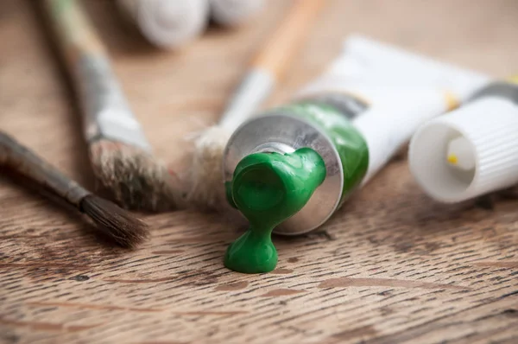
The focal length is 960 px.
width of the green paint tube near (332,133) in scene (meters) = 0.026
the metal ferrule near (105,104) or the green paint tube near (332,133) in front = green paint tube
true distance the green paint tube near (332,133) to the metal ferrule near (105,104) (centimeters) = 6.8
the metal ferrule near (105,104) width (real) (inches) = 0.5
